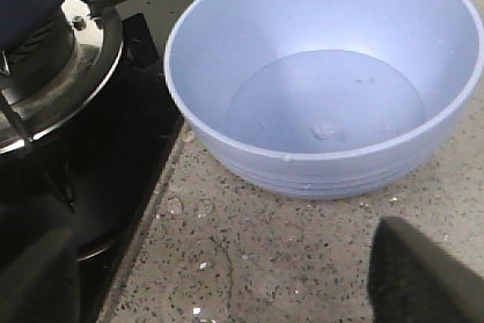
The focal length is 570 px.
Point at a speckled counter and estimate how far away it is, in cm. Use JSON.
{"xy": [292, 284], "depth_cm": 26.2}
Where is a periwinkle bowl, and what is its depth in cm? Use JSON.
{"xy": [327, 65], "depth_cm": 33.6}
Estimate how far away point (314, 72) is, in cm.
33.4
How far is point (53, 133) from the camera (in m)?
0.35
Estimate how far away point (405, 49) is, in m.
0.32
